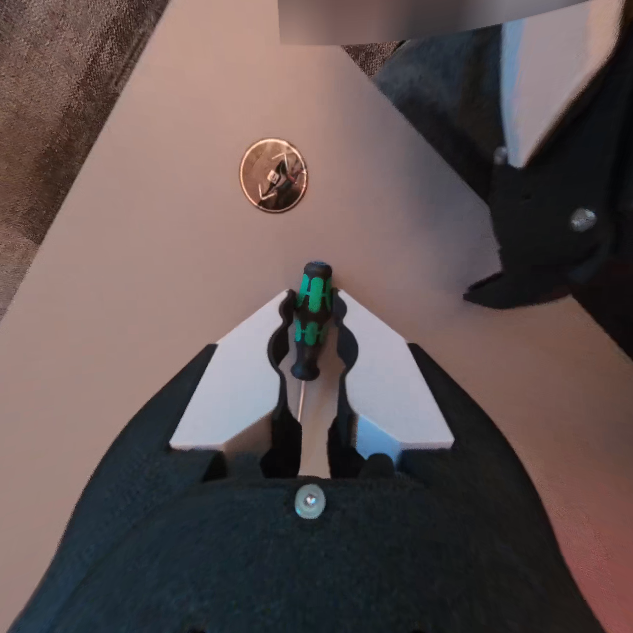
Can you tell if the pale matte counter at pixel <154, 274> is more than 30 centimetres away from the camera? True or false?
false
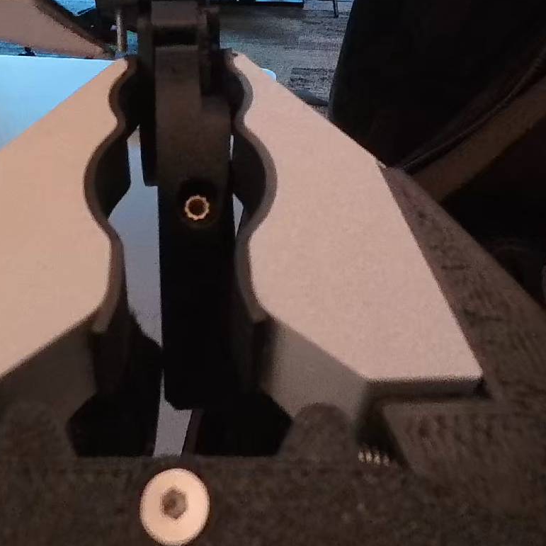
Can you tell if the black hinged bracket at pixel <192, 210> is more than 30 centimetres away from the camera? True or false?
false
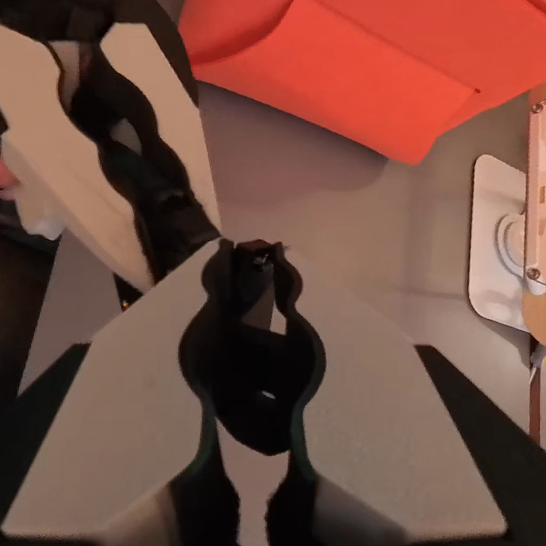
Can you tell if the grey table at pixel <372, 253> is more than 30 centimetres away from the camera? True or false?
true
